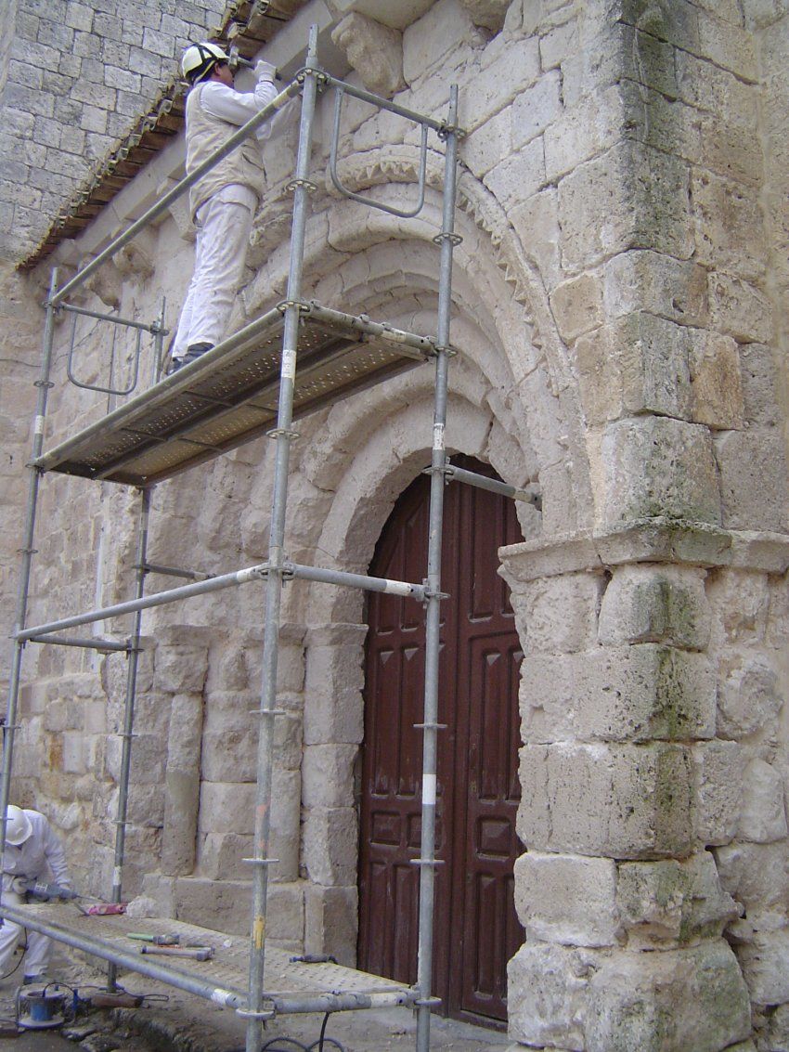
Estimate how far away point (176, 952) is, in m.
4.137
